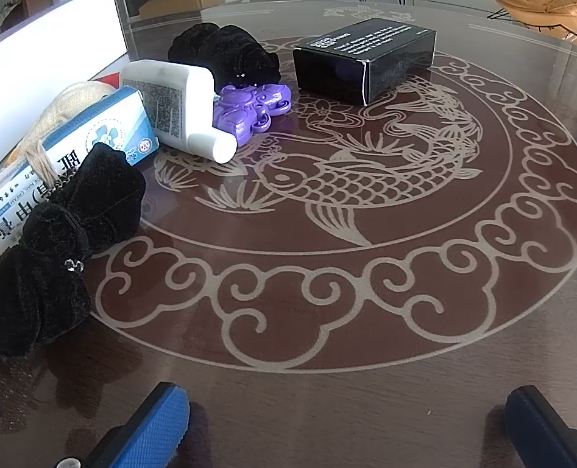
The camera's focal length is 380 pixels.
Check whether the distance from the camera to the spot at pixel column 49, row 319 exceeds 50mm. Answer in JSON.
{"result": true}
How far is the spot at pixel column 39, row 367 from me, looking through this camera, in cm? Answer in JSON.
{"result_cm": 12.9}
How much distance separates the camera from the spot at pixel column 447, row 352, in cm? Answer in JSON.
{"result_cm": 11.5}
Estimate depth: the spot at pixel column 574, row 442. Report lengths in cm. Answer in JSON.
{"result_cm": 5.7}
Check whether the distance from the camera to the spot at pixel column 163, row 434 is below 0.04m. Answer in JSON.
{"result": false}
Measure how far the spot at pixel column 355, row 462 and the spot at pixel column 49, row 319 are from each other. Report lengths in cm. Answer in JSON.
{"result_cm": 11.8}
